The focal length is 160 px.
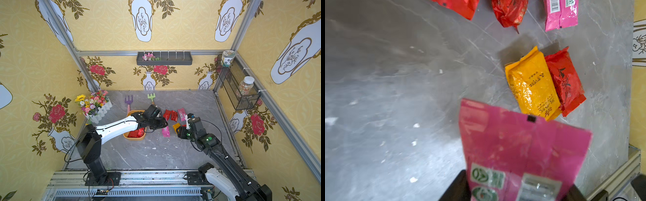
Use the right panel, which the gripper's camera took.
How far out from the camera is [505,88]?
0.232 m

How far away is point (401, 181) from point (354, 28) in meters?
0.145

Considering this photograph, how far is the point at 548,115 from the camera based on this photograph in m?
0.235

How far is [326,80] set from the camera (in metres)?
0.157

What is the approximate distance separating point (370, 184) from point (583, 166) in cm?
36.9

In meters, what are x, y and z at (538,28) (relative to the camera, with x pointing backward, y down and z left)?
(-0.240, -0.105, -0.084)

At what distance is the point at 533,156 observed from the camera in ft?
0.217

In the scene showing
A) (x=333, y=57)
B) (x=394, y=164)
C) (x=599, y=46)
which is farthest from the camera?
(x=599, y=46)

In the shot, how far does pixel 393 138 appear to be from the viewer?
0.185 m

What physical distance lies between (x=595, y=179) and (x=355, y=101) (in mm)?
468

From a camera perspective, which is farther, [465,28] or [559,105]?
[559,105]

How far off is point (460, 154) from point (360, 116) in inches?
4.28

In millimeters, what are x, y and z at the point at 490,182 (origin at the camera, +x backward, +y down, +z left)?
(-77, 34, -3)

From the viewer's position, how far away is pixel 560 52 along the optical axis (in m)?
0.243

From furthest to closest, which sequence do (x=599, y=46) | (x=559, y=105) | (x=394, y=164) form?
(x=599, y=46), (x=559, y=105), (x=394, y=164)

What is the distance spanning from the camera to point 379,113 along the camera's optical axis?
17.6 centimetres

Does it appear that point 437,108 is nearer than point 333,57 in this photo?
No

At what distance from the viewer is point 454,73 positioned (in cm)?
19.9

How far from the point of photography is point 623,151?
423 millimetres

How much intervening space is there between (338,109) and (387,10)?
0.093 metres

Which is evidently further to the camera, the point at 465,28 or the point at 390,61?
the point at 465,28

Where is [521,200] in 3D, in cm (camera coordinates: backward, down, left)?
(-7.7, 4.3, -1.7)

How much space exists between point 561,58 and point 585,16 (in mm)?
118
